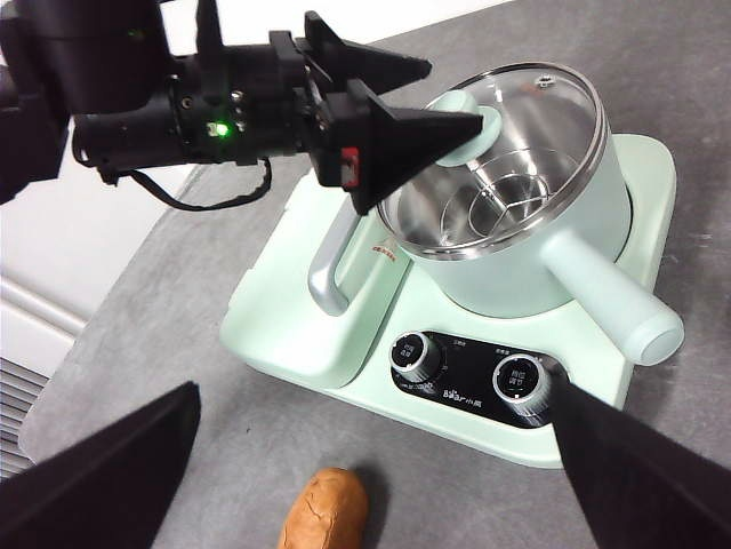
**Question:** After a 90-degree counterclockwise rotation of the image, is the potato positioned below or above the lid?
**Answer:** Below

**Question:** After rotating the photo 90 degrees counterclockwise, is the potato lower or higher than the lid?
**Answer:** Lower

